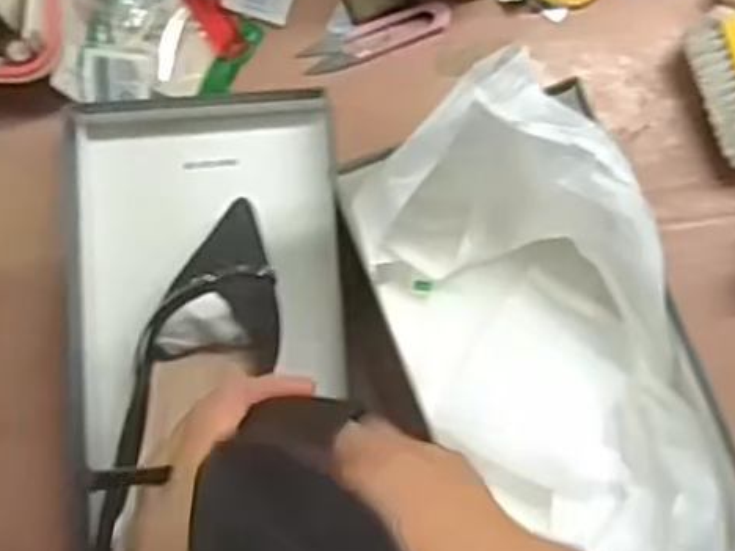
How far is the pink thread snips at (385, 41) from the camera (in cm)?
64.9
